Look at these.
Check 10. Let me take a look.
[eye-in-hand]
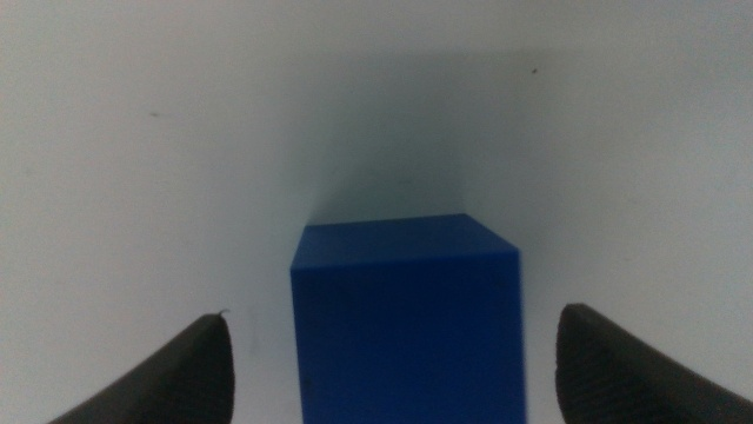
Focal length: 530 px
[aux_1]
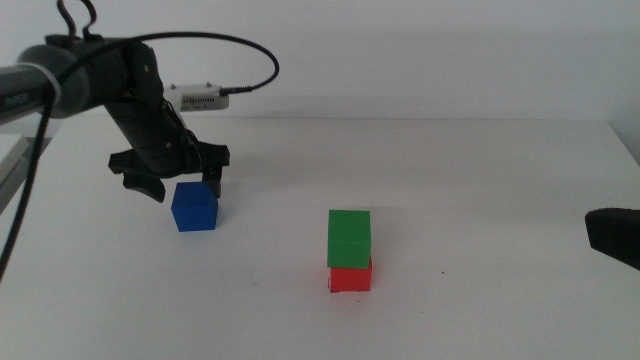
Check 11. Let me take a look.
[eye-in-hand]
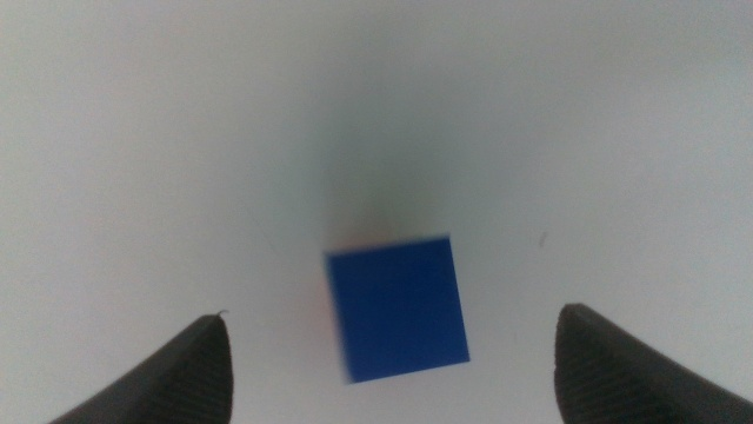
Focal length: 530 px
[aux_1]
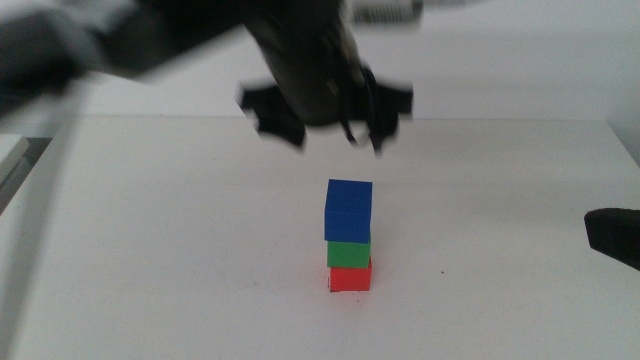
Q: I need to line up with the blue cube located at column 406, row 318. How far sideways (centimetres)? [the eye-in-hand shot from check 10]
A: 0.3 cm right
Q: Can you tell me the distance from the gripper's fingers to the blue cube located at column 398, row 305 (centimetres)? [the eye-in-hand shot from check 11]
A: about 10.0 cm
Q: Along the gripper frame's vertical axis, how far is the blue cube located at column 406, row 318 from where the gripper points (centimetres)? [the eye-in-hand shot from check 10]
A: 0.4 cm up
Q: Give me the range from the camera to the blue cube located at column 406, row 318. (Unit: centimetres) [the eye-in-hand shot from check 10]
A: about 12.4 cm
